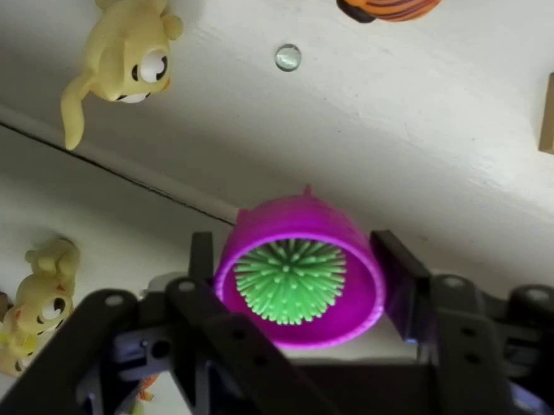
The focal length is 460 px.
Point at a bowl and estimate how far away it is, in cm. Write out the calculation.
Position in the image: (298, 217)
Edge pixels: (236, 221), (370, 327)
Apparent size = √((370 − 236)² + (327 − 221)²) = 171 px
Real size ≈ 5.8 cm
Distance from the camera = focal length × real size ÷ apparent size = 460 × 5.8 ÷ 171 = 15.6 cm
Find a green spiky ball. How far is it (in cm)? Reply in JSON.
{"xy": [289, 281], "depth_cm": 16.3}
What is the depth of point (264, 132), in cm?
38.2
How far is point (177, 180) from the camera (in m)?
0.426
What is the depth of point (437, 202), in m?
0.400
